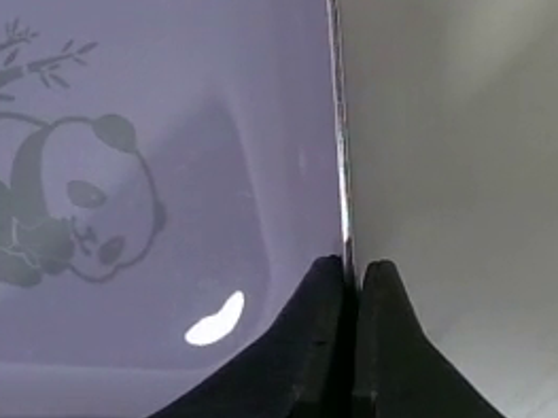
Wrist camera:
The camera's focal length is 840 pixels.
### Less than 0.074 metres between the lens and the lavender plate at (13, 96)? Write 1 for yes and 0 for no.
0

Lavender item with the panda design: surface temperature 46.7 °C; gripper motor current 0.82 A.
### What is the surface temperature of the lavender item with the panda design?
Its surface temperature is 46.7 °C.

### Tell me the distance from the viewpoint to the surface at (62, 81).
About 0.173 metres.

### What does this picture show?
Your dark gripper fingers are closed around the edge of a shiny lavender item with a grey panda and bamboo design, above a plain greyish surface.

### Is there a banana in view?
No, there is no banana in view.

